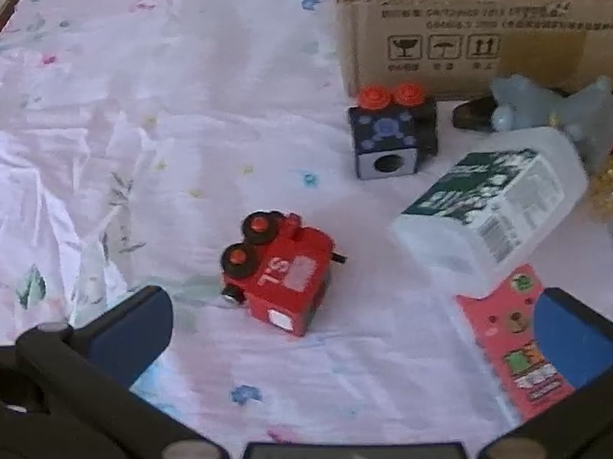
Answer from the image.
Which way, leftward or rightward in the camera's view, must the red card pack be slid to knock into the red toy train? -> Leftward
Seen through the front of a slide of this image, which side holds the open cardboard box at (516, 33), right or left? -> Right
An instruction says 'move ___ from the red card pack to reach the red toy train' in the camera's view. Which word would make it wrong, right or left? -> Right
